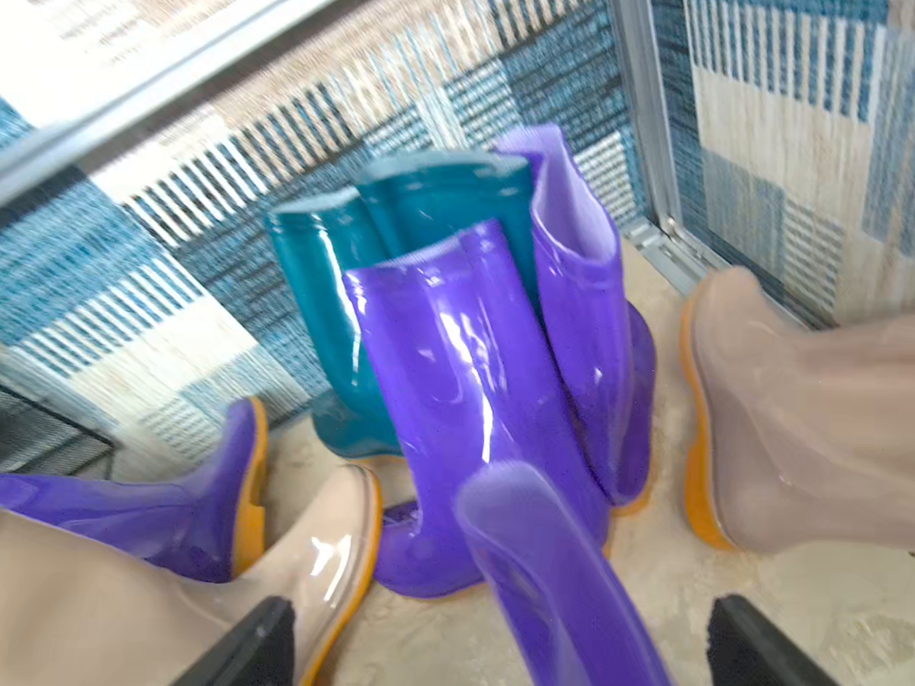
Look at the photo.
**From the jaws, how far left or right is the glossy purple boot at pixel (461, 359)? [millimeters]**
Close to 33mm to the left.

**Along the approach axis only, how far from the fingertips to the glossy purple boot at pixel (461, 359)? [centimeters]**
The glossy purple boot at pixel (461, 359) is 25cm ahead.

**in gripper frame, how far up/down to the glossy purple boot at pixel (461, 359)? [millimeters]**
The gripper's vertical error to the glossy purple boot at pixel (461, 359), expressed in its own frame, is 70mm down.

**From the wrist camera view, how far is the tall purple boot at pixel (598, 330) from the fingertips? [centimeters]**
Around 17cm to the tall purple boot at pixel (598, 330).

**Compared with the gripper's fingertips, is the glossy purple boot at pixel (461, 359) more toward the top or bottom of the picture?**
The glossy purple boot at pixel (461, 359) is nearer the top of the picture than the gripper's fingertips.

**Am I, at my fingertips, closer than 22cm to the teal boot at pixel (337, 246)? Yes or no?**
No.

